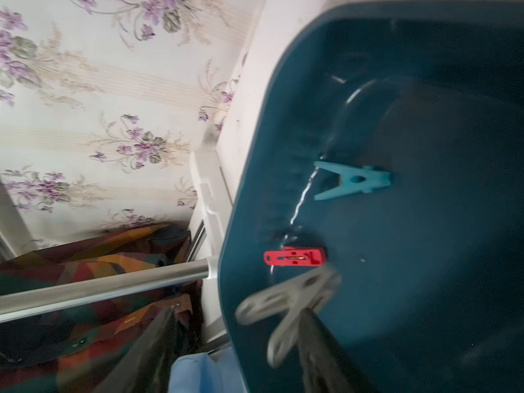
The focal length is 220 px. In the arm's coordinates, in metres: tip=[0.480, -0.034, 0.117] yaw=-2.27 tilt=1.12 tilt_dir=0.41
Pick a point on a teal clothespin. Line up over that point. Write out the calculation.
Teal clothespin: pixel (353, 180)
Where the gripper would land: (381, 274)
Offset right in the image ≈ -0.013 m
Offset up in the image ≈ 0.058 m
Image right, in the arm's axes = (cos(yaw), sin(yaw)) = (cos(-2.27), sin(-2.27)) = (-0.644, -0.765)
Image up, in the arm's axes = (-sin(yaw), cos(yaw)) = (0.765, -0.644)
Move = offset right × image right + offset up × image up = -0.013 × (-0.644, -0.765) + 0.058 × (0.765, -0.644) = (0.053, -0.027) m
New position = tip + move = (0.480, -0.034) + (0.053, -0.027) = (0.533, -0.061) m
Length of the move = √(0.053² + (-0.027)²) = 0.059 m
Lined up before moving (within 0.02 m)? 0.059 ≥ 0.02, so no
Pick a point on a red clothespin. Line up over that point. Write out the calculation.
Red clothespin: pixel (294, 256)
Where the gripper would land: (381, 274)
Offset right in the image ≈ -0.066 m
Offset up in the image ≈ -0.004 m
Image right, in the arm's axes = (cos(yaw), sin(yaw)) = (cos(-2.27), sin(-2.27)) = (-0.644, -0.765)
Image up, in the arm's axes = (-sin(yaw), cos(yaw)) = (0.765, -0.644)
Move = offset right × image right + offset up × image up = -0.066 × (-0.644, -0.765) + (-0.004) × (0.765, -0.644) = (0.039, 0.053) m
New position = tip + move = (0.480, -0.034) + (0.039, 0.053) = (0.519, 0.019) m
Length of the move = √(0.039² + 0.053²) = 0.066 m
Lined up before moving (within 0.02 m)? 0.066 ≥ 0.02, so no
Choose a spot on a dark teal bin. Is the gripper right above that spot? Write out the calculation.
Dark teal bin: pixel (258, 170)
Where the gripper would land: (381, 274)
Offset right in the image ≈ -0.077 m
Offset up in the image ≈ 0.066 m
Image right, in the arm's axes = (cos(yaw), sin(yaw)) = (cos(-2.27), sin(-2.27)) = (-0.644, -0.765)
Image up, in the arm's axes = (-sin(yaw), cos(yaw)) = (0.765, -0.644)
Move = offset right × image right + offset up × image up = -0.077 × (-0.644, -0.765) + 0.066 × (0.765, -0.644) = (0.100, 0.016) m
New position = tip + move = (0.480, -0.034) + (0.100, 0.016) = (0.580, -0.018) m
Length of the move = √(0.100² + 0.016²) = 0.101 m
Lined up (within 0.02 m)? 0.101 ≥ 0.02, so no
